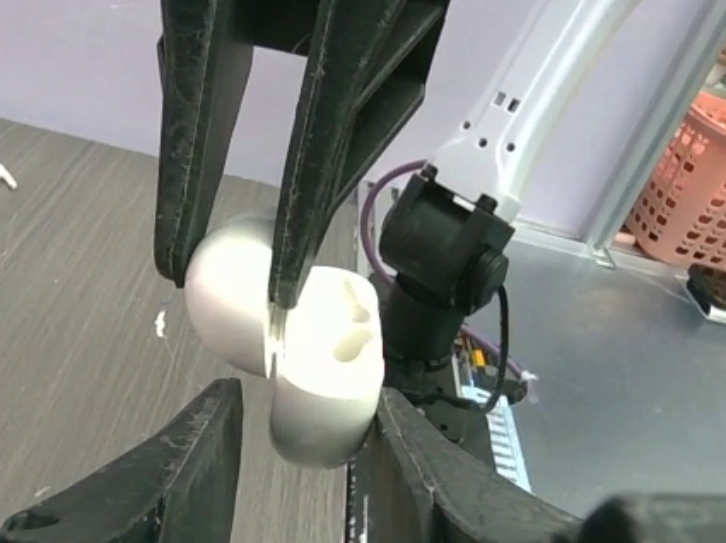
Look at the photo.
What's the depth to point (x=412, y=453)? Measure in cm. Roughly is fine.

About 10cm.

Looking at this photo, is point (x=96, y=482) farther from the camera than point (x=250, y=494)?

No.

How much distance separates the camera from point (x=692, y=263)? Measure in cm. Roughly is fine.

About 83cm.

How far is point (x=487, y=332) from where the picture was taken? Measure in cm. Roughly is fine.

About 62cm.

So how far away from us is point (x=665, y=338) in this picture? Measure in cm. Roughly is fine.

About 70cm.

Could you tell me how far apart point (x=96, y=482) and point (x=665, y=338) really are? Measure in cm. Roughly is fine.

About 70cm.

Quick one: depth of point (x=694, y=188)? Measure in cm. Roughly is fine.

About 79cm.

